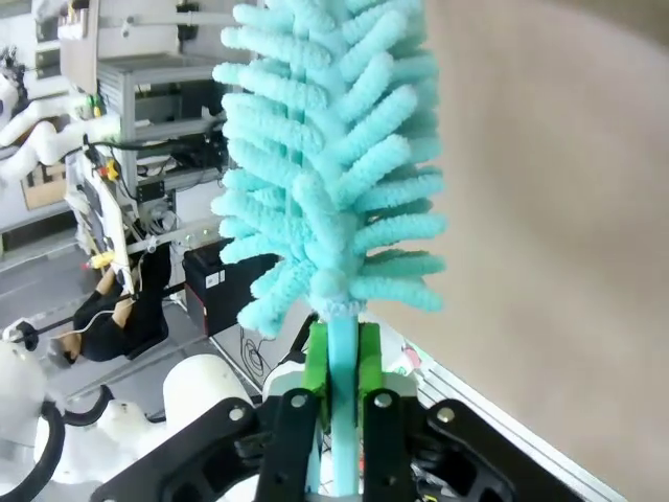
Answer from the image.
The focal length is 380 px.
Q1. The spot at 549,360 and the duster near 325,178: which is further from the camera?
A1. spot at 549,360

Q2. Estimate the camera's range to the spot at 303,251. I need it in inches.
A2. 4.2

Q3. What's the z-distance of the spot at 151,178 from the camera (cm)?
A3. 170.6

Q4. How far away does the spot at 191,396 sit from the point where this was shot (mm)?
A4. 454

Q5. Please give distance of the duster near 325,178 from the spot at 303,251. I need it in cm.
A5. 2.2

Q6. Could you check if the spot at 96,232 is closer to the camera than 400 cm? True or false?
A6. true

